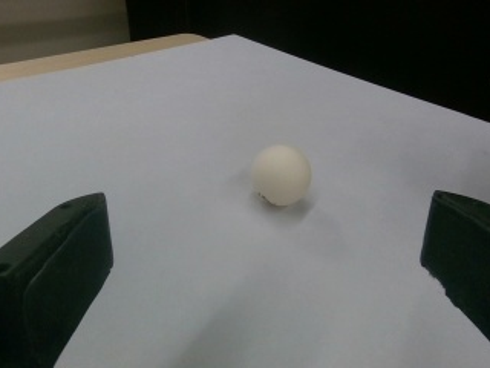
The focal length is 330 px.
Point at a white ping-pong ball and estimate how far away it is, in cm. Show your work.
Location: (280, 172)
Opposite edges: (251, 175), (310, 175)
Span in the image = 310 - 251 = 59 px
Actual span: about 3.6 cm
Distance from the camera = focal length * actual span / span in the image = 330 * 3.6 / 59 = 20.1 cm
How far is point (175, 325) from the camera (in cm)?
15.4
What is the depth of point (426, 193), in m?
0.260
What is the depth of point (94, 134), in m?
0.270
